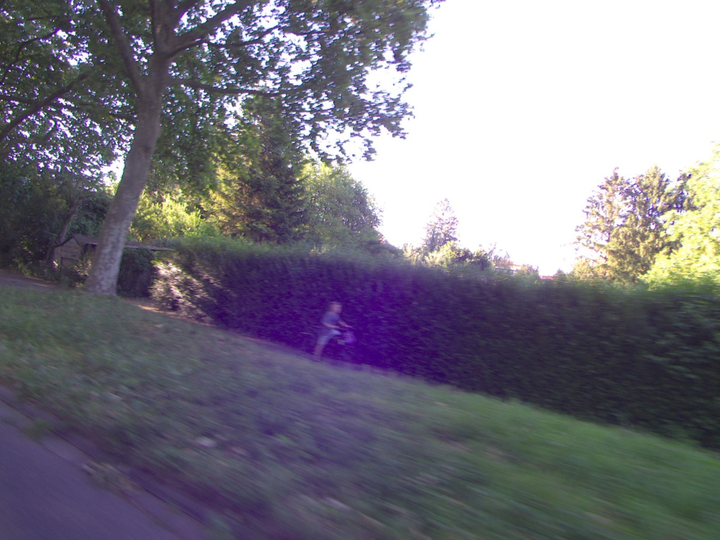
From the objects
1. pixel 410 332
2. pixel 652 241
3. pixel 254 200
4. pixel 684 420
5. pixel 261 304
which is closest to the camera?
pixel 684 420

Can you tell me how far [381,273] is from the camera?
40.2 ft

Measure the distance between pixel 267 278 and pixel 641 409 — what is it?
10.3 metres

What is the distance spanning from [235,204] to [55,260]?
48.9ft

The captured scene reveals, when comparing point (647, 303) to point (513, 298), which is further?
point (513, 298)

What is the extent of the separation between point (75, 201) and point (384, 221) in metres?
55.5

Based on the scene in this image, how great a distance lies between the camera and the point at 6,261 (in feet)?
88.8

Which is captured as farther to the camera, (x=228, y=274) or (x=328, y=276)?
(x=228, y=274)

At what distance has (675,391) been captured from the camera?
7.85m

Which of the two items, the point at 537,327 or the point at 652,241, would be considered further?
the point at 652,241

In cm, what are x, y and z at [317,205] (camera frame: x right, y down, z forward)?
(-617, -910, 6630)

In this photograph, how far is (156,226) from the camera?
4548cm

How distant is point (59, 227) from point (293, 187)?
66.9 ft

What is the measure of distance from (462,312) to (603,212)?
2075 inches

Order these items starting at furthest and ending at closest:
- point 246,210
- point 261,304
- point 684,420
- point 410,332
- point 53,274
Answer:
point 246,210 → point 53,274 → point 261,304 → point 410,332 → point 684,420

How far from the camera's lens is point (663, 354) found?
26.0 feet

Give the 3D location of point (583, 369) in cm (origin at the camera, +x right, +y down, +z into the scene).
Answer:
(446, 191, 858)

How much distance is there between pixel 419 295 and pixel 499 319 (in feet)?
6.75

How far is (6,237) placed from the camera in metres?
28.0

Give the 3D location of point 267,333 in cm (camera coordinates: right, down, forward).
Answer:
(-279, 185, 1355)

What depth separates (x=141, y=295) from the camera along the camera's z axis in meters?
20.3

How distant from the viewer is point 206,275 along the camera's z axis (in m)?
15.5

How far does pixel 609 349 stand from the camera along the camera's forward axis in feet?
27.4
